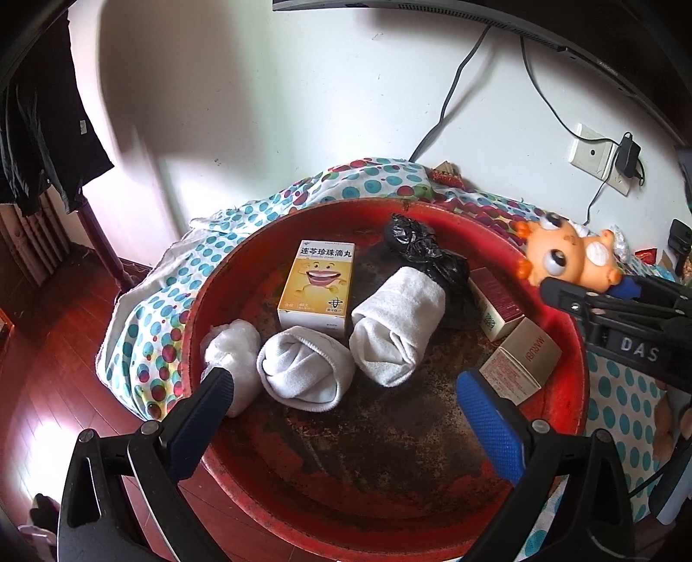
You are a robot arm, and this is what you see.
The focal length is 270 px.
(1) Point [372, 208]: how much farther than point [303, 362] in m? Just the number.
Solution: 0.148
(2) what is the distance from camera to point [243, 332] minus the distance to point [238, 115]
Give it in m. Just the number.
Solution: -0.271
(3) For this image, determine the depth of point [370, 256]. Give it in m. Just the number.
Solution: 0.279
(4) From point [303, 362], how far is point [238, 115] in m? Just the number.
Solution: 0.549
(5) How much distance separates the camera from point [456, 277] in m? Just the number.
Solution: 0.212
